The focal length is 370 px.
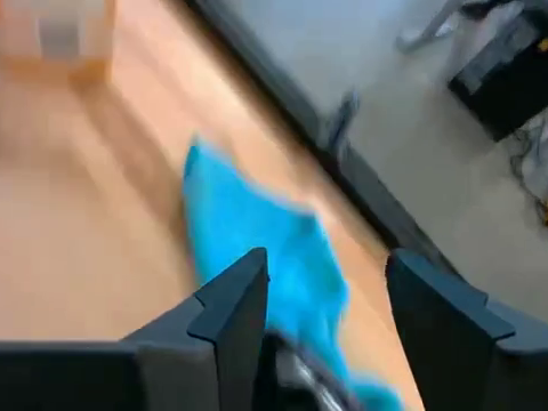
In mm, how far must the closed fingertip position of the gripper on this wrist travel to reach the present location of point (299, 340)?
114

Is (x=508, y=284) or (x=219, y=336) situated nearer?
(x=219, y=336)

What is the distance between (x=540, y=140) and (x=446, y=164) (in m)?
0.95

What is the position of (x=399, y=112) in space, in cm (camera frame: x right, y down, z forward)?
(61.9, -46.0, 178.4)

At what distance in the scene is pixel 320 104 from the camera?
1.025 feet

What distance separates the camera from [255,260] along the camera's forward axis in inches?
3.71

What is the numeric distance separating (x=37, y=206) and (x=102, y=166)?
0.138ft

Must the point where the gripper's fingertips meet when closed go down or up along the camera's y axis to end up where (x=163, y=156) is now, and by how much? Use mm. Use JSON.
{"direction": "up", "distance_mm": 51}

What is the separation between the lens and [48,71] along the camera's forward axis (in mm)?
248

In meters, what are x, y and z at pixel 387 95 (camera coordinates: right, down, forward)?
(0.569, -0.550, 1.808)

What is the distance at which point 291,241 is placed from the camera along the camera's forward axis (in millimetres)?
253

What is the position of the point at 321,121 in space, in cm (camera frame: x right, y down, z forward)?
(3.9, -6.9, 30.1)

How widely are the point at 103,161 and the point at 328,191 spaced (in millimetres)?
164

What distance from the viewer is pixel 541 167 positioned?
2105mm

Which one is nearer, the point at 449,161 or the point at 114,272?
the point at 114,272

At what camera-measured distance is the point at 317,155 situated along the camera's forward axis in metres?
0.31

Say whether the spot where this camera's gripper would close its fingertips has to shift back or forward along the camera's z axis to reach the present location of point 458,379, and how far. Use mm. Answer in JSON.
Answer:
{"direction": "back", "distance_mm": 42}

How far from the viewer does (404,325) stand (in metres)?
0.09

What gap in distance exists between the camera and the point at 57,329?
7.46 inches

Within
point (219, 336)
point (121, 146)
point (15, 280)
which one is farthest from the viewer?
point (121, 146)

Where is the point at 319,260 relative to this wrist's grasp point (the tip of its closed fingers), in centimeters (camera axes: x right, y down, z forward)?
(1.1, 1.9, 13.8)

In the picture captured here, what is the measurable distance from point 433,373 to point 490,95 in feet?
7.62

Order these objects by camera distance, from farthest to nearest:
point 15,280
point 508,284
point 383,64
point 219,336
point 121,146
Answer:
point 383,64 > point 508,284 > point 121,146 > point 15,280 > point 219,336

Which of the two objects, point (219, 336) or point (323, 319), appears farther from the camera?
point (323, 319)

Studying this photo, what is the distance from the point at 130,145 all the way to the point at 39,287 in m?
0.10

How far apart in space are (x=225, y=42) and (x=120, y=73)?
0.10 metres

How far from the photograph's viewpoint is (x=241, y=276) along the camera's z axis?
0.08 m
